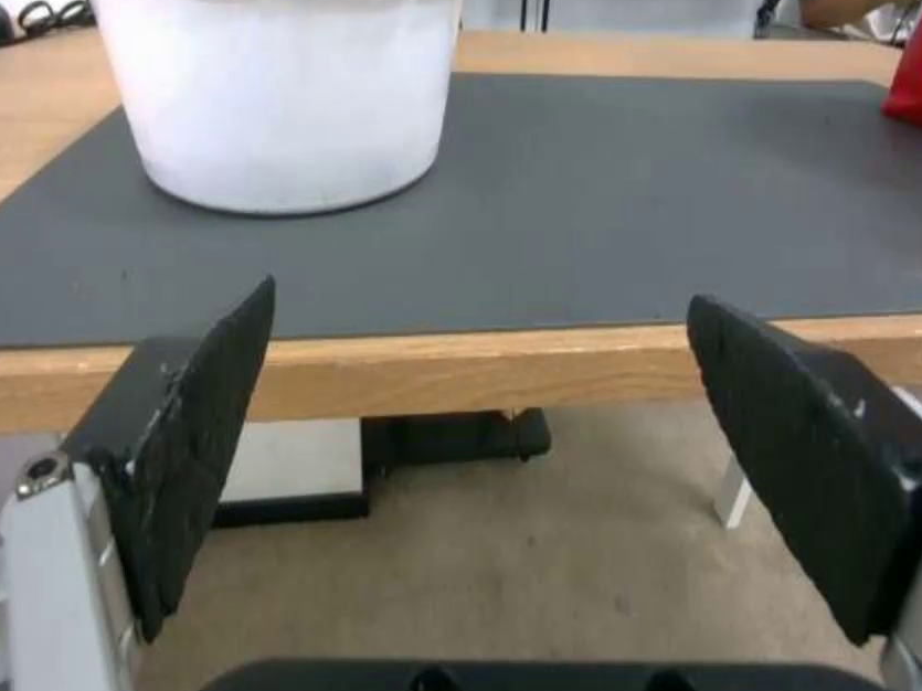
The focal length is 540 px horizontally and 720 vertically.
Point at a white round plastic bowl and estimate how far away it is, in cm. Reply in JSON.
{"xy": [282, 68], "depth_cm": 25.8}
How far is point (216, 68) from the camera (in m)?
0.256
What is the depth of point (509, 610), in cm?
102.2
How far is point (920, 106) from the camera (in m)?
0.490
